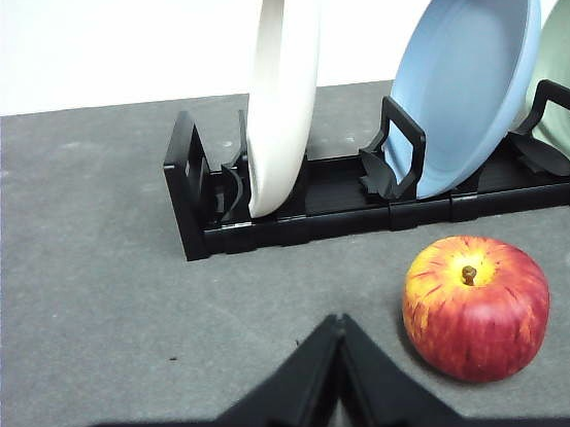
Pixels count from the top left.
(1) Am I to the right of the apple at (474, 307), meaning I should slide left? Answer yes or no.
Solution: no
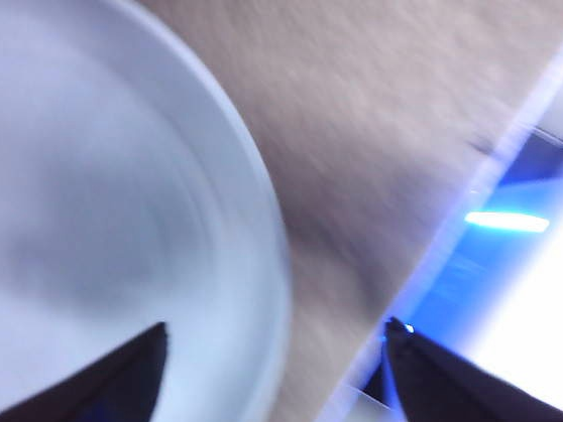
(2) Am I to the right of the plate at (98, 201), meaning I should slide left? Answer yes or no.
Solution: yes
